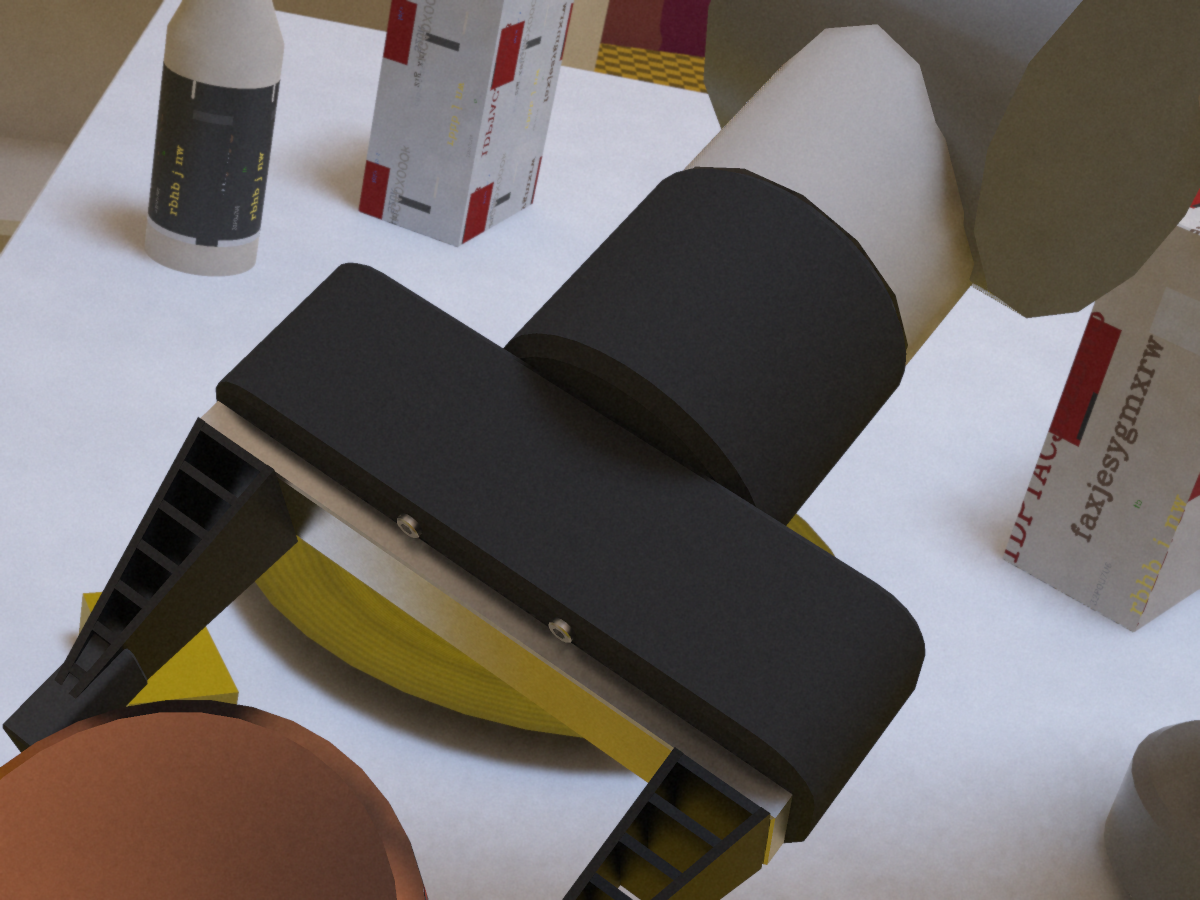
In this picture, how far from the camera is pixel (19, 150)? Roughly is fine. It's 76 inches away.
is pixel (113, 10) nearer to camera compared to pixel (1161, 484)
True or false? false
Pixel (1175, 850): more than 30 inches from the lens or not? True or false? false
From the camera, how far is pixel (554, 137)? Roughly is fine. Approximately 45 inches.
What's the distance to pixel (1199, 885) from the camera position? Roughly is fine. Close to 22 inches.
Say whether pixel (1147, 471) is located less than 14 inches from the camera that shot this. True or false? false
